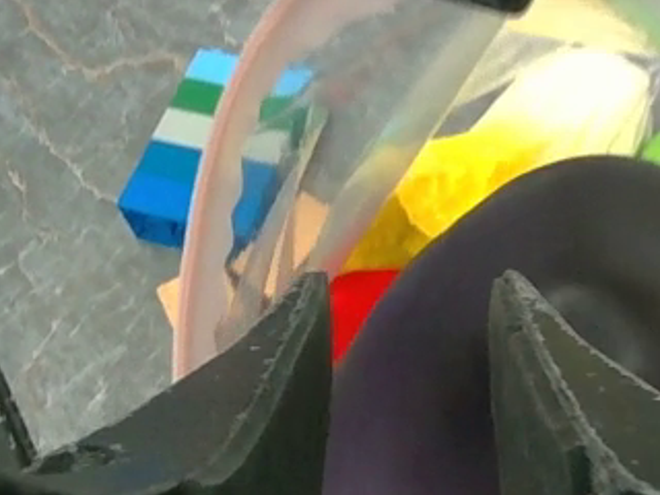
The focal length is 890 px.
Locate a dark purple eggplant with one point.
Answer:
(582, 310)

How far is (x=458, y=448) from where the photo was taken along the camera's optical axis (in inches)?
5.86

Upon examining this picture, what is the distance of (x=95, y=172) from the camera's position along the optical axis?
1.520 ft

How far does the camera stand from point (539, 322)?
11.5 centimetres

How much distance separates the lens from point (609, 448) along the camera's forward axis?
7.6cm

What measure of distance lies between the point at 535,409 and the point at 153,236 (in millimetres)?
354

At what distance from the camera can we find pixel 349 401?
16.3 cm

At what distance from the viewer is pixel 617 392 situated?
9.2 cm

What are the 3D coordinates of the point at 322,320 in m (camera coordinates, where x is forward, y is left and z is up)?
(0.120, 0.001, -0.010)

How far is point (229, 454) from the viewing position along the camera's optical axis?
0.256 ft

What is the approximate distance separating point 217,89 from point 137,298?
0.351 ft

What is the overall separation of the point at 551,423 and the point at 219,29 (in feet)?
1.465

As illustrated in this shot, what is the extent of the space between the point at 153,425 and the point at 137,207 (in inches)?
13.14

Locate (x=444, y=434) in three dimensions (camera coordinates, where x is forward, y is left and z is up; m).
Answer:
(0.150, -0.020, -0.031)

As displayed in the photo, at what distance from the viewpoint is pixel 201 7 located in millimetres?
511
